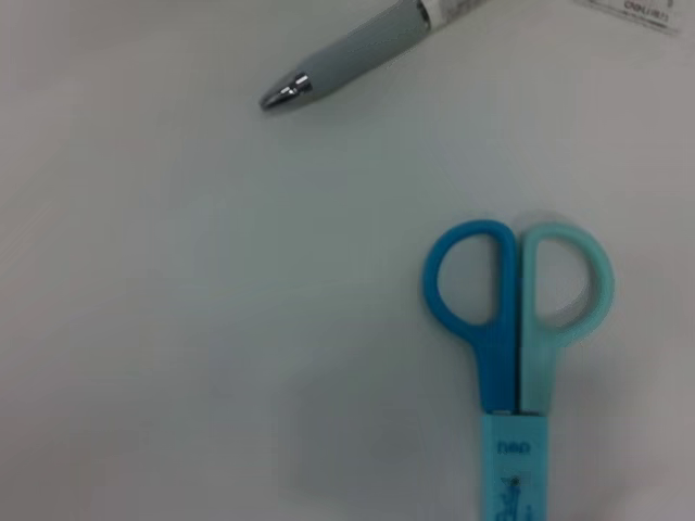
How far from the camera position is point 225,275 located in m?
0.20

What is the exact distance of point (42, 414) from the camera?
0.19 meters

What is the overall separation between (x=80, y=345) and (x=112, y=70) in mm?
85

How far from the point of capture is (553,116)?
195mm

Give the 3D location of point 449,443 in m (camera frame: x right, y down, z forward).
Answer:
(0.027, 0.051, 0.186)

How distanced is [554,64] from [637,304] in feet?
0.24

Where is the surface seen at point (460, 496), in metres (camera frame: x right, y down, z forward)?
(0.030, 0.065, 0.184)

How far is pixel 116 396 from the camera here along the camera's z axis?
7.59 inches

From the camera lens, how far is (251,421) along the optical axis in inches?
7.48

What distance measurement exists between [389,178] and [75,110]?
9.9cm

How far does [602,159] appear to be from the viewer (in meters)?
0.19

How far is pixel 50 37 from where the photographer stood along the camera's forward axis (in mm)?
207

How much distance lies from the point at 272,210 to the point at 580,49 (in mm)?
103

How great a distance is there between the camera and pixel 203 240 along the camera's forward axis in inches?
7.75

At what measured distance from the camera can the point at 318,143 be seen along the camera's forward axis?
0.20m

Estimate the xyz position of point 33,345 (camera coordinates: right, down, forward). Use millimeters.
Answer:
(-95, 25, 196)

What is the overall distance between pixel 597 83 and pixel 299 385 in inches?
4.92

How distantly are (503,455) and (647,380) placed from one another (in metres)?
0.05
